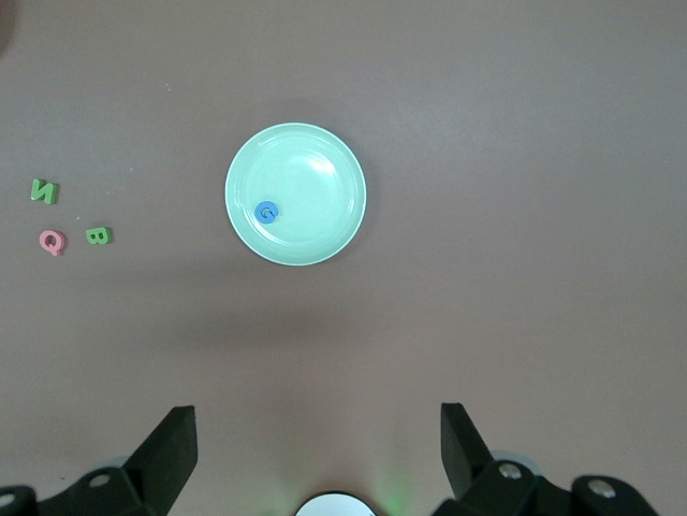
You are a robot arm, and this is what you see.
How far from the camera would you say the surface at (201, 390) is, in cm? Somewhere near 66.3 centimetres.
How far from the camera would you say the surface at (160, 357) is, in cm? Somewhere near 65.4 centimetres.
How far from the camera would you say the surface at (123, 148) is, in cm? Somewhere near 59.9 centimetres.
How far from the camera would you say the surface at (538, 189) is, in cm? Somewhere near 59.7 centimetres.
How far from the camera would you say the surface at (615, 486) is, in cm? Somewhere near 9.3 centimetres.
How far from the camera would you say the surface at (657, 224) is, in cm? Somewhere near 60.2 centimetres.
